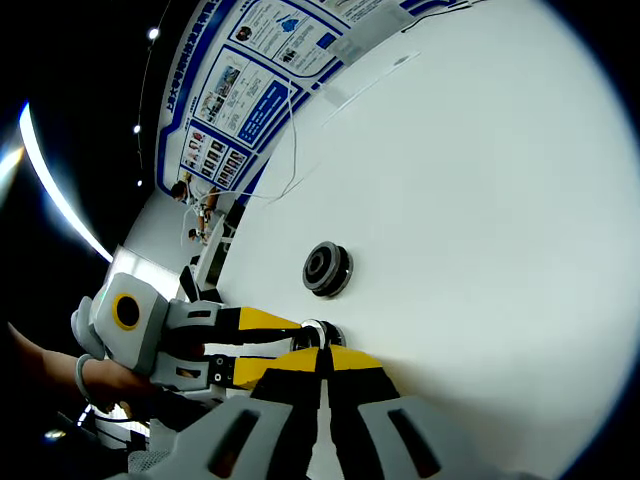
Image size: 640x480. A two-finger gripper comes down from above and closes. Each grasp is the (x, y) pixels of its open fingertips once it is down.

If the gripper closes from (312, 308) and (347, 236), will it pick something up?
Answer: Yes

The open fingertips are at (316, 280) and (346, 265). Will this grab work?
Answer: No

